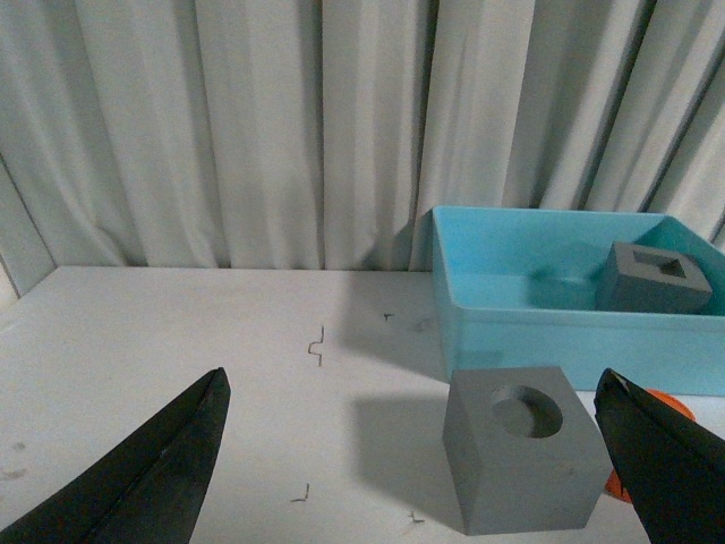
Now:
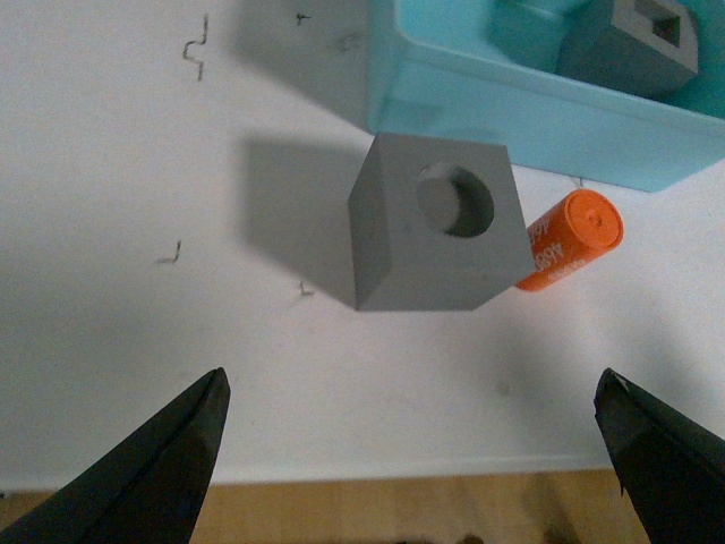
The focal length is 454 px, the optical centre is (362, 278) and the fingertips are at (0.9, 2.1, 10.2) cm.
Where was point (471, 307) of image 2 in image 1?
[577, 525]
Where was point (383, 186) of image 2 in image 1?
[463, 407]
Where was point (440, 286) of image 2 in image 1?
[534, 488]
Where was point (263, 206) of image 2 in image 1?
[373, 449]
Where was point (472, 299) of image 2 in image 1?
[574, 507]
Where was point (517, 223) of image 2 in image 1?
[584, 420]
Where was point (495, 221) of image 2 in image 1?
[565, 420]
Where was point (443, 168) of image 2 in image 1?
[510, 389]
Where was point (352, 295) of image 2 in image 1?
[460, 519]
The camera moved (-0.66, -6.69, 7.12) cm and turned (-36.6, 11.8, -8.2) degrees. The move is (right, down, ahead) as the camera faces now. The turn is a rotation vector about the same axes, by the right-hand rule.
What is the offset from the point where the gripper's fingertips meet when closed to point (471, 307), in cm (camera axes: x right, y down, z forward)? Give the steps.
Same point in image 1: (577, 525)
Lens distortion: small
With the camera's turn undone = (577, 525) rotated by (36.6, -11.8, 8.2) degrees = (440, 226)
Shift in y = 226 - 307 = -81 px
Pixels from centre = 226 - 278 = -52 px
Depth = (focal length * move down - pixels from centre * move ahead) / shift = (454 * (-6.69) - (-52) * 7.12) / (-81) = (-3037.26 - (-370.24)) / (-81) = -2667.02 / (-81) = 32.9 cm
Right of the camera = (x - centre x) * depth / focal length = (471 - 362) * 32.9 / 454 = 7.9 cm
Down from the camera = (y - centre y) * depth / focal length = (307 - 278) * 32.9 / 454 = 2.1 cm
From the fingertips = (right, down, depth) - fingertips = (7.9, 2.1, 32.9) - (0.9, 2.1, 10.2) = (7.0, 0.0, 22.7) cm
Between the fingers? no
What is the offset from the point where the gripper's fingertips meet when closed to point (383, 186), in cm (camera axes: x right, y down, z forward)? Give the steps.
Same point in image 1: (463, 407)
Lens distortion: small
With the camera's turn undone = (463, 407) rotated by (36.6, -11.8, 8.2) degrees = (368, 113)
Shift in y = 113 - 186 = -73 px
Pixels from centre = 113 - 278 = -165 px
Depth = (focal length * move down - pixels from centre * move ahead) / shift = (454 * (-6.69) - (-165) * 7.12) / (-73) = (-3037.26 - (-1174.8)) / (-73) = -1862.46 / (-73) = 25.5 cm
Right of the camera = (x - centre x) * depth / focal length = (383 - 362) * 25.5 / 454 = 1.2 cm
Down from the camera = (y - centre y) * depth / focal length = (186 - 278) * 25.5 / 454 = -5.2 cm
From the fingertips = (right, down, depth) - fingertips = (1.2, -5.2, 25.5) - (0.9, 2.1, 10.2) = (0.3, -7.3, 15.3) cm
Between the fingers? no
